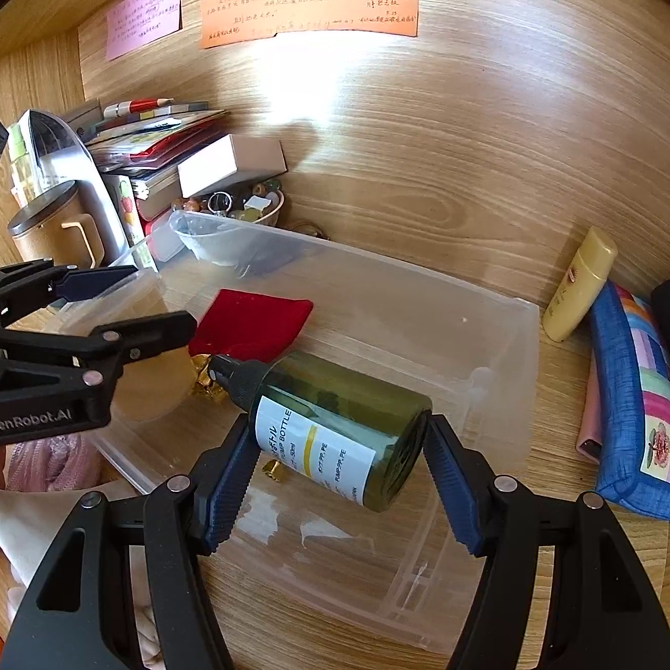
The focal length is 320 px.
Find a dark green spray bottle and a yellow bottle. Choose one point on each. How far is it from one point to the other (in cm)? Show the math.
Dark green spray bottle: at (346, 429), depth ≈ 8.6 cm
Yellow bottle: at (592, 261), depth ≈ 17.4 cm
Difference in the image plane ≈ 20.3 cm
Depth difference = 17.4 - 8.6 = 8.8 cm
Total distance = √(difference in the image plane² + depth difference²) = √(20.3² + 8.8²) = 22.1 cm
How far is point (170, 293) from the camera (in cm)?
26.3
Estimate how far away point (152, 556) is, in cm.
4.6
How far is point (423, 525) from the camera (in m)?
0.148
